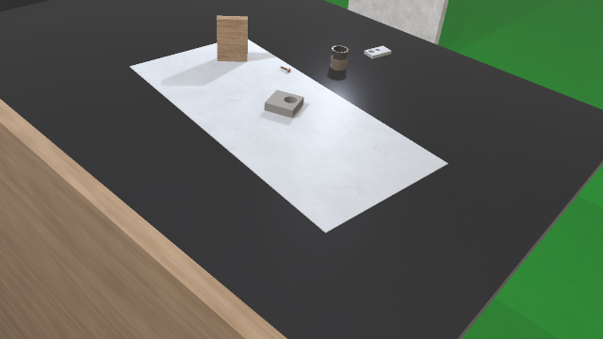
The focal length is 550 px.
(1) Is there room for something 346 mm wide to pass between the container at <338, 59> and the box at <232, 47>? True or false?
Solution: False
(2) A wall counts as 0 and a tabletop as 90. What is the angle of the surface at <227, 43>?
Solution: 0 deg
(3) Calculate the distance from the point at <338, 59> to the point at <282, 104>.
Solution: 249 mm
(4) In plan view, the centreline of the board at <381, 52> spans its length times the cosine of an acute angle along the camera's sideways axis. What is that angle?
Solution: 35 deg
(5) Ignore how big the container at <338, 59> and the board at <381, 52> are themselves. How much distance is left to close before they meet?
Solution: 88 mm
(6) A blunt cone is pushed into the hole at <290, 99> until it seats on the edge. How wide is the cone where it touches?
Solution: 28 mm
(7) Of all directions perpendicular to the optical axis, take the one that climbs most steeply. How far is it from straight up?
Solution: 38 deg
